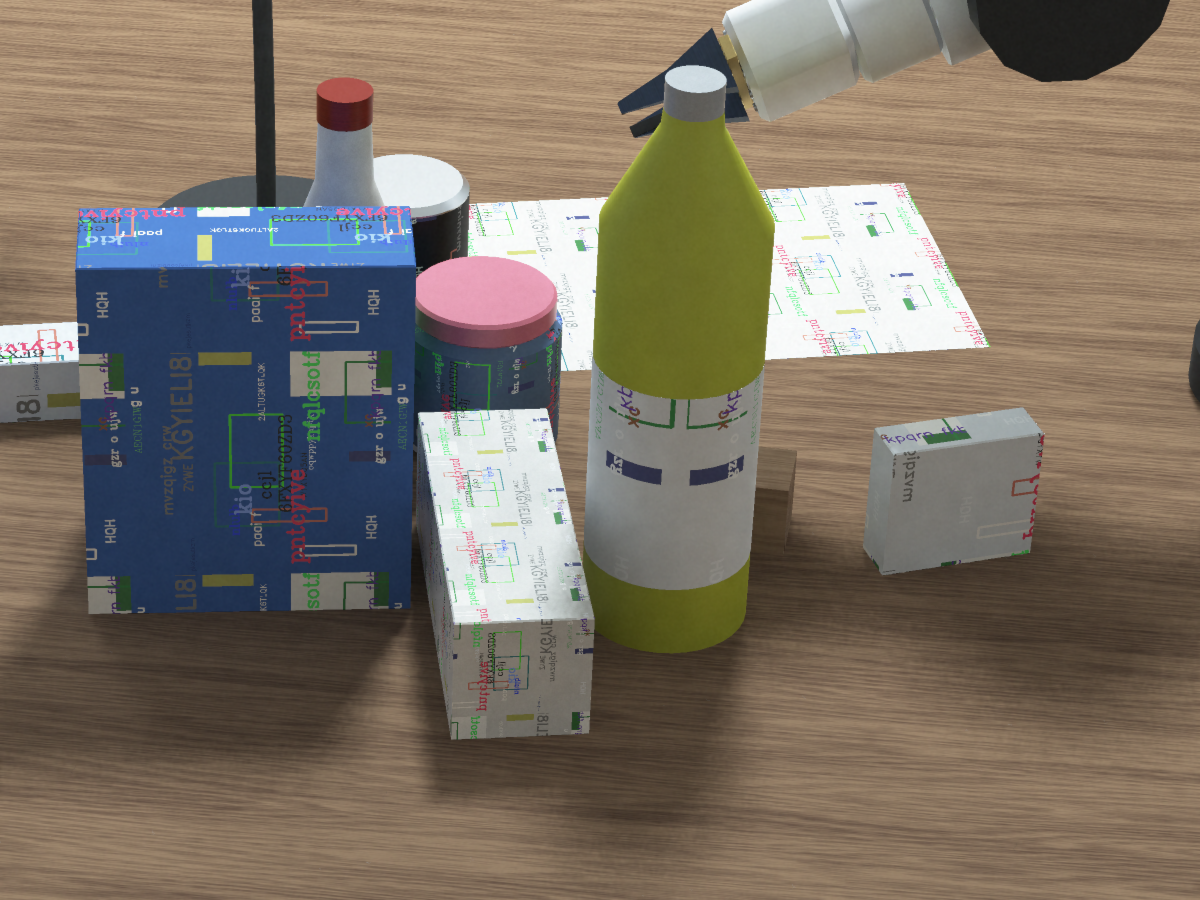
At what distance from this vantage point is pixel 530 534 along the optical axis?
1864mm

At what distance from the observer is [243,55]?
2.48 metres

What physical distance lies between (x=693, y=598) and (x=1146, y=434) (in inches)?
14.10

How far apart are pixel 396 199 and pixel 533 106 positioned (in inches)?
14.51

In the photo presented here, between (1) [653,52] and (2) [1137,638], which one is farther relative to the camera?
(1) [653,52]

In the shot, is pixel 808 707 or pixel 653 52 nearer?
pixel 808 707

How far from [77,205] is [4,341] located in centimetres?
24.0

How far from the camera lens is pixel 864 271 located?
2.26 meters

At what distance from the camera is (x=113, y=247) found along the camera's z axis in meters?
1.82

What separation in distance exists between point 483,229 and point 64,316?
0.908 ft

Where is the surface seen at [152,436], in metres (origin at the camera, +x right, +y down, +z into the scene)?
(-0.228, -0.007, 1.857)

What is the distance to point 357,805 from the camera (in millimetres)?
1784

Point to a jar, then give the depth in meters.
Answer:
(486, 339), 1.995 meters

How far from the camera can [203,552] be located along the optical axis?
1.90 m

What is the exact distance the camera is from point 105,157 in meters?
2.35

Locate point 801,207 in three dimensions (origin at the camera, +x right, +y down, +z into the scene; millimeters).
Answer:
(129, -155, 2328)

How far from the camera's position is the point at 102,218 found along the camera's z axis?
184.6 centimetres

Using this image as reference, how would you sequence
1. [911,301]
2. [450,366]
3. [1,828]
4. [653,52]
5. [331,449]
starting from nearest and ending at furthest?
[1,828] < [331,449] < [450,366] < [911,301] < [653,52]
